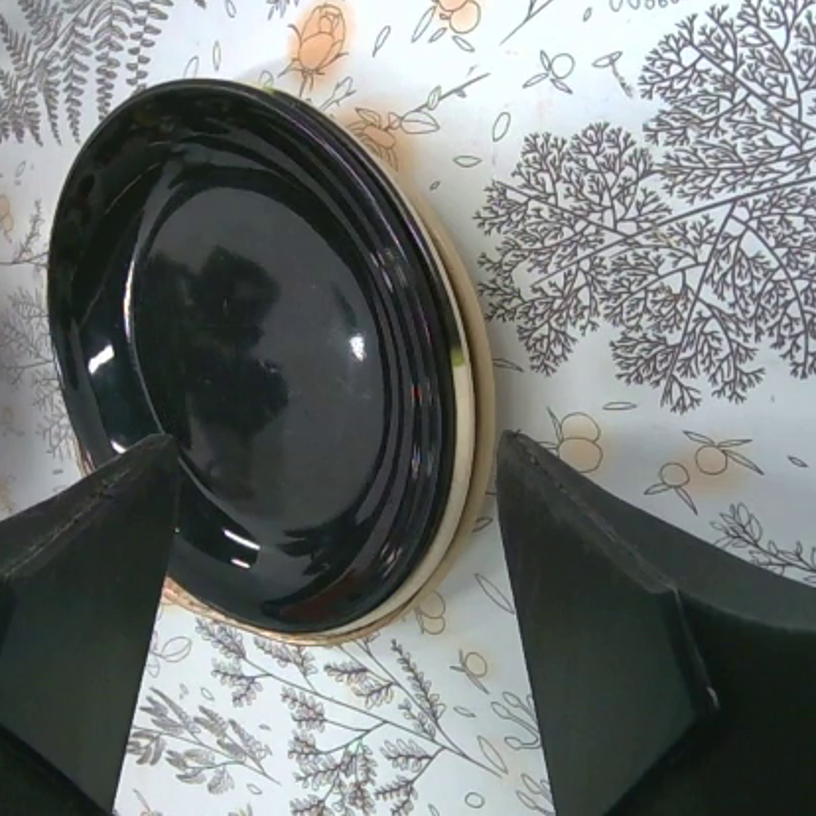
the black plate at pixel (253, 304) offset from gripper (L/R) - Left: 2.3 centimeters
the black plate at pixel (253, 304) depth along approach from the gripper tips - 6.3 centimeters
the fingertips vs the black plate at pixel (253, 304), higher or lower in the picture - Lower
